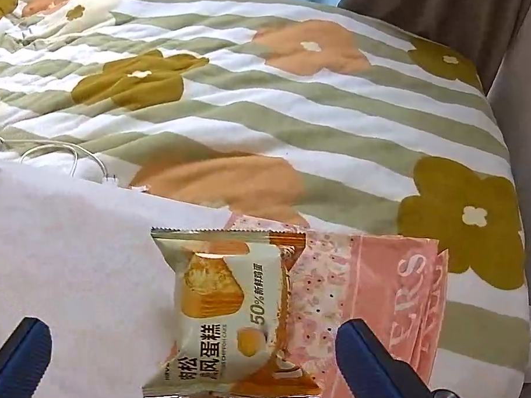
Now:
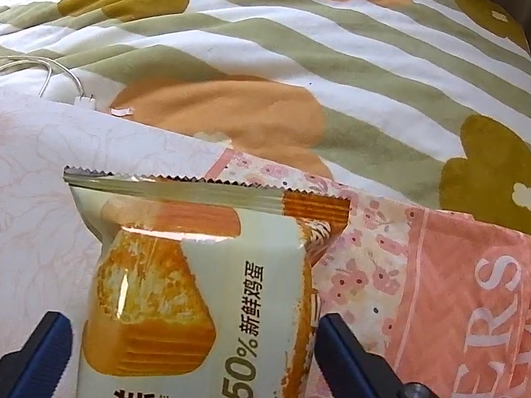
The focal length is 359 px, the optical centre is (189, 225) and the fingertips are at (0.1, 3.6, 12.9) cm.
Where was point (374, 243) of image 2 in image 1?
[328, 259]
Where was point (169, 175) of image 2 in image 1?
[205, 229]
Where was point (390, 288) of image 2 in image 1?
[339, 282]
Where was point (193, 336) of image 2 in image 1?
[234, 296]
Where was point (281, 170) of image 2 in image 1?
[267, 223]
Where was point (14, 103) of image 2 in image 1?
[85, 187]
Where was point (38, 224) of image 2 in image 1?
[124, 264]
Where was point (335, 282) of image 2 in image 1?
[305, 282]
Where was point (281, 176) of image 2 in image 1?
[267, 226]
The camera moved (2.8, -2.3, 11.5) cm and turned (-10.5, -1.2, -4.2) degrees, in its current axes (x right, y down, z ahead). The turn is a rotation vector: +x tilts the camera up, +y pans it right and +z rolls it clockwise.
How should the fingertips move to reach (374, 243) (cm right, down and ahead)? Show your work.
In image 1: (328, 259)
Lens distortion: large, but it has little effect on this depth
Corrected for the turn = (328, 259) rotated by (10.5, 1.2, 4.2) degrees = (336, 204)
Shift in y = 204 - 243 = -39 px
Pixels from centre = 204 - 225 = -21 px
Depth = (focal length * move down - pixels from centre * move ahead) / shift = (359 * (-2.3) - (-21) * 11.5) / (-39) = (-825.7 - (-241.5)) / (-39) = -584.2 / (-39) = 15.0 cm
Right of the camera: about 8.5 cm
Down from the camera: about 0.9 cm
From the fingertips = (right, down, depth) - fingertips = (8.5, 0.9, 15.0) - (0.1, 3.6, 12.9) = (8.4, -2.7, 2.1) cm
Would the fingertips close on that exact spot? no
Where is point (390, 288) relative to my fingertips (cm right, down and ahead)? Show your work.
In image 1: (339, 282)
Lens distortion: large, but it has little effect on this depth
Corrected for the turn = (339, 282) rotated by (10.5, 1.2, 4.2) degrees = (343, 227)
Shift in y = 227 - 288 = -61 px
Pixels from centre = 227 - 225 = 2 px
Depth = (focal length * move down - pixels from centre * move ahead) / shift = (359 * (-2.3) - 2 * 11.5) / (-61) = (-825.7 - 23) / (-61) = -848.7 / (-61) = 13.9 cm
Right of the camera: about 8.9 cm
Down from the camera: about 2.8 cm
From the fingertips = (right, down, depth) - fingertips = (8.9, 2.8, 13.9) - (0.1, 3.6, 12.9) = (8.8, -0.8, 1.0) cm
Would the fingertips close on that exact spot? no
